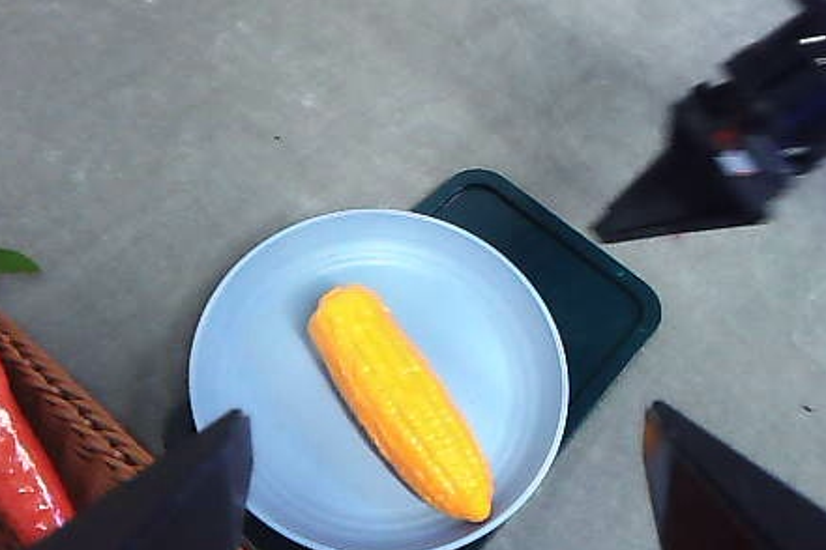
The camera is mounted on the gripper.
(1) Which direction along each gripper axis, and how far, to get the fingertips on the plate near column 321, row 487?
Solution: left: 6.8 centimeters, down: 21.1 centimeters, forward: 26.1 centimeters
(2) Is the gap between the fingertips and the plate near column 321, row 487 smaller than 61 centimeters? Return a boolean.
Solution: true
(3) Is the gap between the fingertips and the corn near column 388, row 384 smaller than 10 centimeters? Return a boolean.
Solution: false
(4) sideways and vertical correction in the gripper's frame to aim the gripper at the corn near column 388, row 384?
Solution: left: 3.3 centimeters, down: 15.9 centimeters
